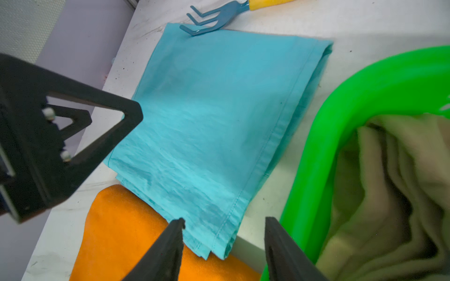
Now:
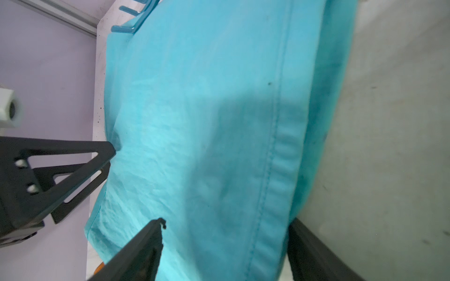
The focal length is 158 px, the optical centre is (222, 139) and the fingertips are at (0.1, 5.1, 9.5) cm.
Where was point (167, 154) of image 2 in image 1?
[205, 120]
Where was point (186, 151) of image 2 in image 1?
[222, 121]
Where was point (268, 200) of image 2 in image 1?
[266, 148]
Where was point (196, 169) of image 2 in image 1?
[228, 131]
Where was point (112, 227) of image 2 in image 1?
[138, 159]
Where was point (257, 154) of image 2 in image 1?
[266, 129]
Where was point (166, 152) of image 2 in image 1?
[204, 118]
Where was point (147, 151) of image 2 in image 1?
[186, 114]
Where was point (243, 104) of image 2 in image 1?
[266, 107]
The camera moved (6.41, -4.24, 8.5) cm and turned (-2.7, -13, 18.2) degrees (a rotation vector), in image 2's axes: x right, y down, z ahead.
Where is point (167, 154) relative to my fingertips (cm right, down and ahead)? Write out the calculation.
In image 1: (205, 120)
Lens distortion: small
Corrected for the turn = (205, 120) rotated by (2.7, 13, -18.2) degrees = (234, 113)
Parallax in x = 234 - 167 = 67 px
Pixels from centre = 234 - 222 = 12 px
Depth = (focal length * move right - pixels from centre * move ahead) / parallax = (158 * 6.41 - 12 * 8.5) / 67 = (1012.78 - 102) / 67 = 910.78 / 67 = 13.6 cm
Right of the camera = (x - centre x) * depth / focal length = (167 - 222) * 13.6 / 158 = -4.7 cm
Down from the camera = (y - centre y) * depth / focal length = (154 - 139) * 13.6 / 158 = 1.3 cm
Offset = (right, down, depth) - fingertips = (-4.7, 1.3, 13.6) - (0.1, 5.1, 9.5) = (-4.8, -3.8, 4.1) cm
Would the fingertips close on that exact spot? no
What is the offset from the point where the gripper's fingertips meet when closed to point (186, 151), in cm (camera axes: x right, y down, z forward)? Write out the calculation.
In image 1: (222, 121)
Lens distortion: small
Corrected for the turn = (222, 121) rotated by (2.7, 13, -18.2) degrees = (251, 108)
Parallax in x = 251 - 186 = 65 px
Pixels from centre = 251 - 222 = 29 px
Depth = (focal length * move right - pixels from centre * move ahead) / parallax = (158 * 6.41 - 29 * 8.5) / 65 = (1012.78 - 246.5) / 65 = 766.28 / 65 = 11.8 cm
Right of the camera = (x - centre x) * depth / focal length = (186 - 222) * 11.8 / 158 = -2.7 cm
Down from the camera = (y - centre y) * depth / focal length = (151 - 139) * 11.8 / 158 = 0.9 cm
Offset = (right, down, depth) - fingertips = (-2.7, 0.9, 11.8) - (0.1, 5.1, 9.5) = (-2.8, -4.2, 2.3) cm
Would the fingertips close on that exact spot? no
